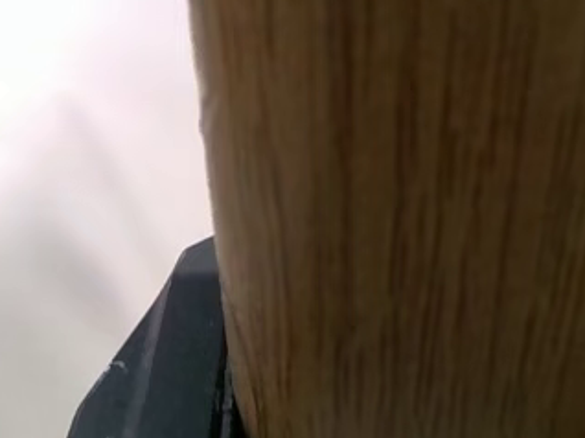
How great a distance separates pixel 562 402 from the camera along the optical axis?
0.058 metres

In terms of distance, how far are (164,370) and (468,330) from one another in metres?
0.027

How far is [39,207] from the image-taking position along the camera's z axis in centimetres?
28.9

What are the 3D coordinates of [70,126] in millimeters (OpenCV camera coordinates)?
(-105, -44, 340)

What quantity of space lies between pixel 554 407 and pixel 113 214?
241 millimetres

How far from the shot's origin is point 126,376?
0.212 ft

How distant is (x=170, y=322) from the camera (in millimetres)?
68

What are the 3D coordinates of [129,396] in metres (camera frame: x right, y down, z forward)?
(-0.014, 0.015, 0.063)

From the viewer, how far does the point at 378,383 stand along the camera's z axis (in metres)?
0.056

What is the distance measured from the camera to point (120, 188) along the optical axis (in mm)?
295

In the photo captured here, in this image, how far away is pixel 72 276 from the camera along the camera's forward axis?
0.829 ft

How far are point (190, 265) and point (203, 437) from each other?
0.021 m

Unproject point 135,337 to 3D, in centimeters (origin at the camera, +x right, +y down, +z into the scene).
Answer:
(-1.5, 1.1, 6.8)

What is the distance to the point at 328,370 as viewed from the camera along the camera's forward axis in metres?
0.056

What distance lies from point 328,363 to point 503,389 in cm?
1.4

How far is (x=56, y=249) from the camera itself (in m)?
0.265

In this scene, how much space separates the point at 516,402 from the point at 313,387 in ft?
0.052
